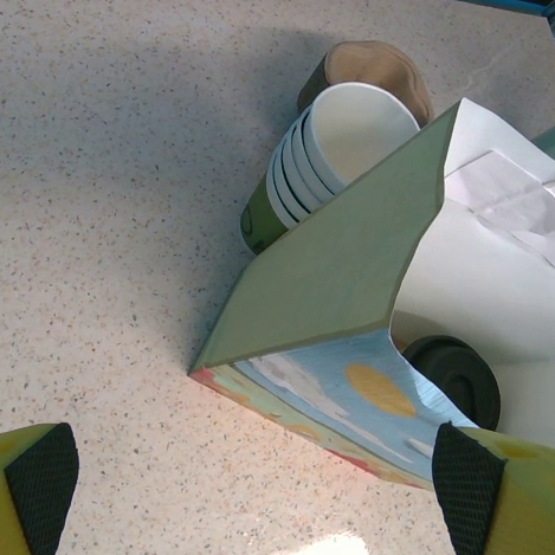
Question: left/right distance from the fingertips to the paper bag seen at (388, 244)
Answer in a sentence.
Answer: The sideways correction needed to align the end effector with the paper bag is 51 millimeters right.

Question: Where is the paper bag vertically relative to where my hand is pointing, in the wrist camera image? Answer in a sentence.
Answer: The gripper-frame vertical offset from the gripper line to the paper bag comes out to 5 millimeters up.

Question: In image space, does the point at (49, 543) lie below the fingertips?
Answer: Yes.

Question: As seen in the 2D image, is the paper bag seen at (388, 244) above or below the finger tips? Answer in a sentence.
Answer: The paper bag seen at (388, 244) appears above the finger tips in the 2D image.

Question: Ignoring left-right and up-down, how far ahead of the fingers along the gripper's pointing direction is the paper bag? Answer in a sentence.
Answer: The forward offset of the paper bag from the gripper's fingertips along the approach axis is 97 millimeters.

